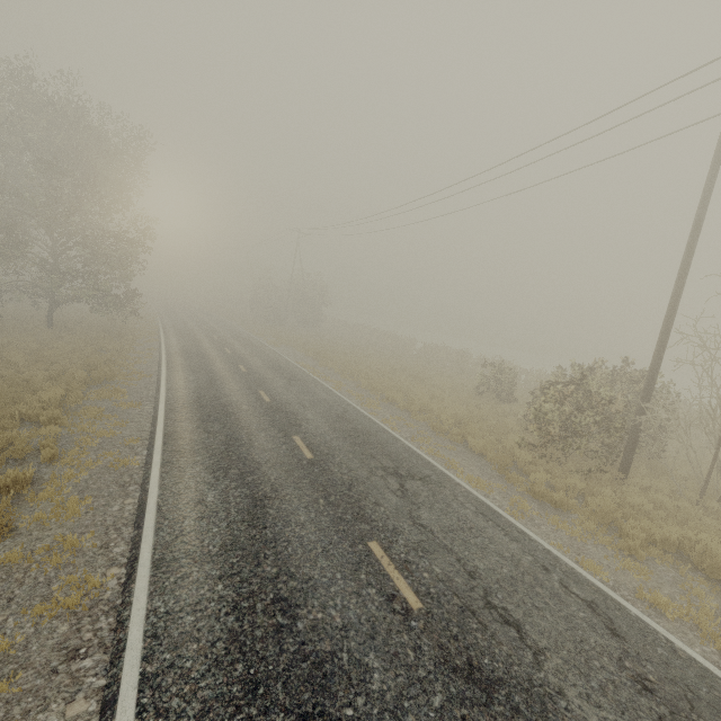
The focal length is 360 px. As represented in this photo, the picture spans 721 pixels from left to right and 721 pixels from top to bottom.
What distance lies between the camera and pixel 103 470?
8305 mm

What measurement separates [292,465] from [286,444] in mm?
1306

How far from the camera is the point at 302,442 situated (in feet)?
34.8

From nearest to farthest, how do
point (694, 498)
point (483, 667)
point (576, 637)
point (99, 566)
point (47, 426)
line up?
point (483, 667), point (576, 637), point (99, 566), point (47, 426), point (694, 498)

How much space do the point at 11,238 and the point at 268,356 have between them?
48.5 ft

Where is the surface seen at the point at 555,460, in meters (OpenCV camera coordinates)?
(6.59, 3.36, 12.15)

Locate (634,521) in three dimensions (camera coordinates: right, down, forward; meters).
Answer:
(6.40, 3.75, 8.41)

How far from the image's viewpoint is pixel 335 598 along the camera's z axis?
5.28 metres

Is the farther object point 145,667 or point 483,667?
point 483,667

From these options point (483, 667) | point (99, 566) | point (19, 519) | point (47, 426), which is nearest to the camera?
point (483, 667)

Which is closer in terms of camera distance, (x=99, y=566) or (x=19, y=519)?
(x=99, y=566)

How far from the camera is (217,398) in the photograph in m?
13.7

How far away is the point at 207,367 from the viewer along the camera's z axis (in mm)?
18156

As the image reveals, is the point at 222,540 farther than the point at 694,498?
No

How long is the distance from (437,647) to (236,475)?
5.43 m

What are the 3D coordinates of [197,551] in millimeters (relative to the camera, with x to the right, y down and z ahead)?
(-2681, 3145, 5938)

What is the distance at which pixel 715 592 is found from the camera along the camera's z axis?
6.95m

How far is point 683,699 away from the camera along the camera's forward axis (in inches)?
179

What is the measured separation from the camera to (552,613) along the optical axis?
18.3ft

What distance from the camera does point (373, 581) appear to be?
5.68 meters

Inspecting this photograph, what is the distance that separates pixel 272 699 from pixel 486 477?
8.14 m

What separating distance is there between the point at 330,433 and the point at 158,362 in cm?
1222
